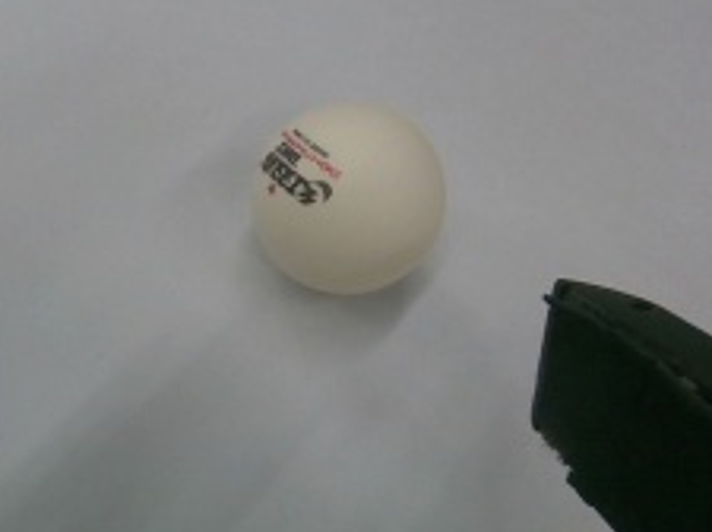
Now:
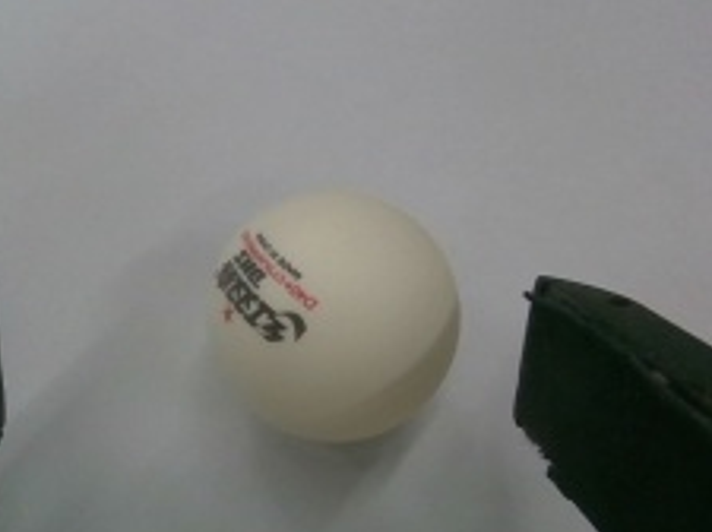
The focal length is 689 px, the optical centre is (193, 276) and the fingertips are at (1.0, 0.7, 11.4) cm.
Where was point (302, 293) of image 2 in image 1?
[329, 167]
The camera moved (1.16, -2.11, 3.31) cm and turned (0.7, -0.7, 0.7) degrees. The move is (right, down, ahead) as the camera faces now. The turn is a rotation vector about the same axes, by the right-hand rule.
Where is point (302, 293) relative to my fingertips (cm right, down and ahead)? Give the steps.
Same point in image 1: (329, 167)
Lens distortion: small
Corrected for the turn = (329, 167) rotated by (-0.7, 0.7, -0.7) degrees = (336, 174)
Parallax in y = 174 - 293 = -119 px
Pixels from centre = 174 - 276 = -102 px
Depth = (focal length * move down - pixels from centre * move ahead) / parallax = (689 * (-2.11) - (-102) * 3.31) / (-119) = (-1453.79 - (-337.62)) / (-119) = -1116.17 / (-119) = 9.4 cm
Right of the camera = (x - centre x) * depth / focal length = (302 - 193) * 9.4 / 689 = 1.5 cm
Down from the camera = (y - centre y) * depth / focal length = (293 - 276) * 9.4 / 689 = 0.2 cm
Offset = (right, down, depth) - fingertips = (1.5, 0.2, 9.4) - (1.0, 0.7, 11.4) = (0.5, -0.5, -2.0) cm
Would closing now pinch that exact spot? maybe
